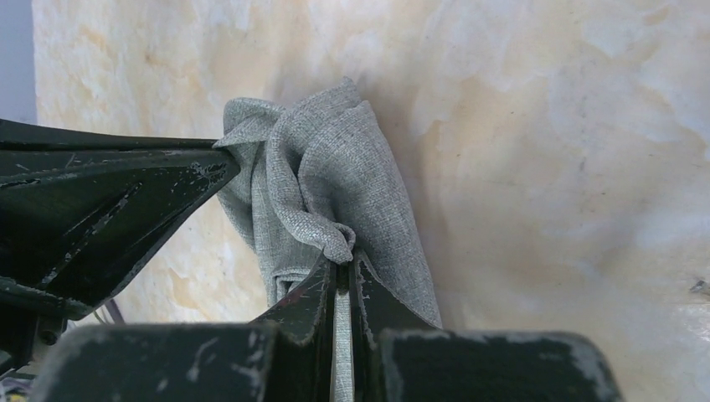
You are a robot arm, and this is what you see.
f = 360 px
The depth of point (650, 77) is 9.7 cm.
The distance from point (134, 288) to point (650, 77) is 38.8 cm.
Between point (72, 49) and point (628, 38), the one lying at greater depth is point (72, 49).
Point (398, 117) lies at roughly 14.4 cm from the camera.
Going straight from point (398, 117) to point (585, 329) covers 9.8 cm.
